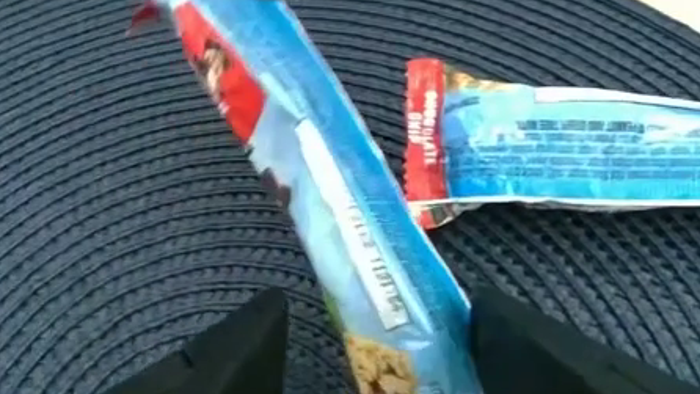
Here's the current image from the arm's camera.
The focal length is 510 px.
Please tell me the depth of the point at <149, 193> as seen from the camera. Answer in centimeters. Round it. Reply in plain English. Measured from the camera, the point at <149, 193> is 14 centimeters away.
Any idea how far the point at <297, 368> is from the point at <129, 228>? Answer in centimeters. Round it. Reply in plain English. A straight line from the point at <297, 368> to the point at <129, 228> would be 6 centimeters long.
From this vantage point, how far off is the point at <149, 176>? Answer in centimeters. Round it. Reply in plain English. From the viewpoint of this photo, the point at <149, 176> is 14 centimeters away.
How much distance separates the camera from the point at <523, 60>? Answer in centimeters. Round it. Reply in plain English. In this image, the depth of the point at <523, 60> is roughly 15 centimeters.
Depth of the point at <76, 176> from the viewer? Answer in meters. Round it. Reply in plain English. In camera coordinates, the point at <76, 176> has a depth of 0.14 meters.
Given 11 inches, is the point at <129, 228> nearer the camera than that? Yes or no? yes
